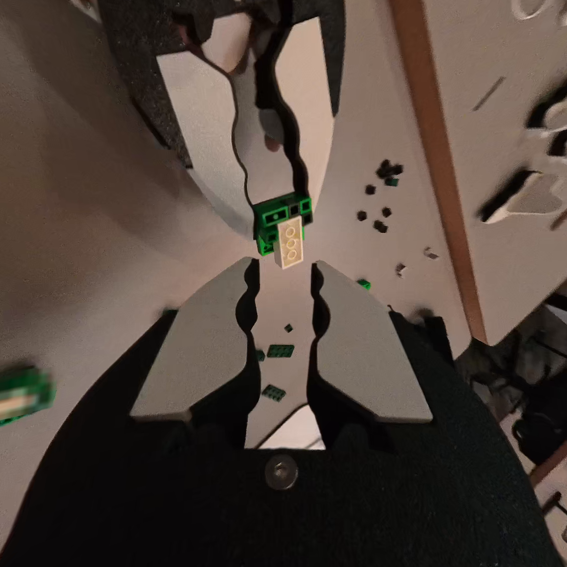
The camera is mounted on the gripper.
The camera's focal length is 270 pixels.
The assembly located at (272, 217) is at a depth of 0.151 meters.
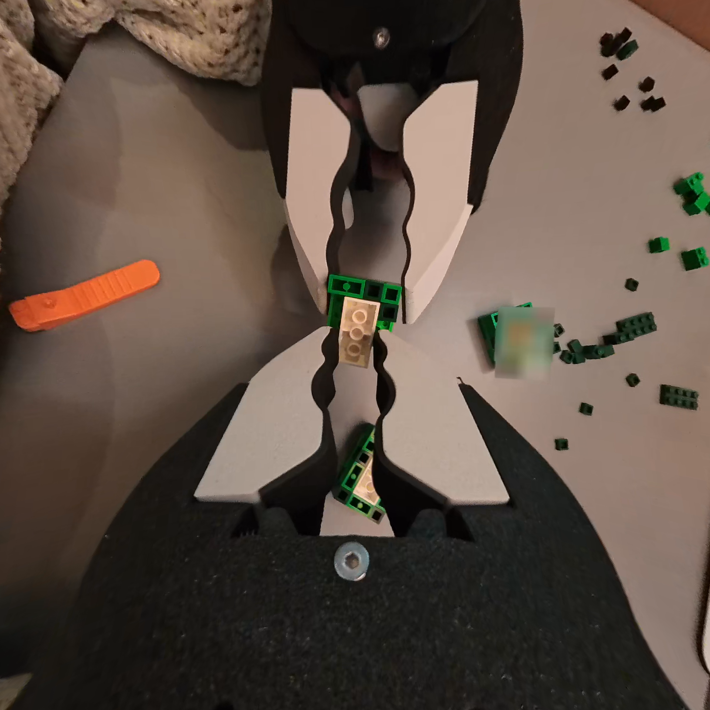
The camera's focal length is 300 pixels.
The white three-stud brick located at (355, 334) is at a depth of 0.137 meters.
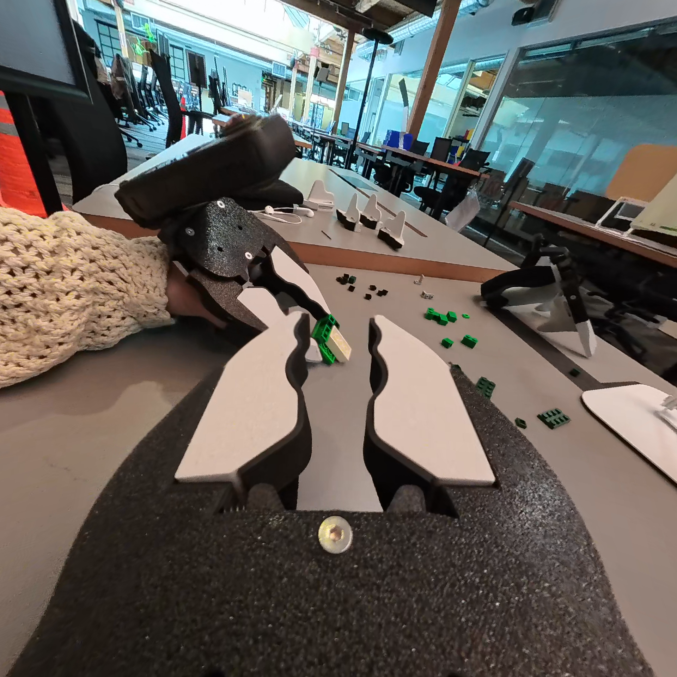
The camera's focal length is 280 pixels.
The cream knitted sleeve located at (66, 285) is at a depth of 0.171 meters.
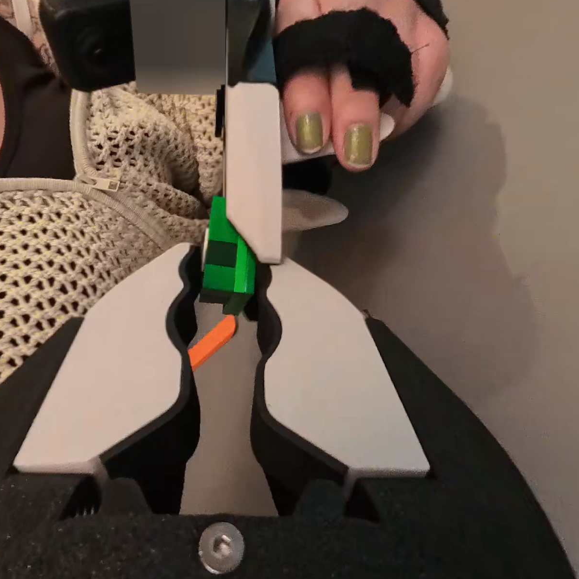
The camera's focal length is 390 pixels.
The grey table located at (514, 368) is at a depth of 0.163 meters.
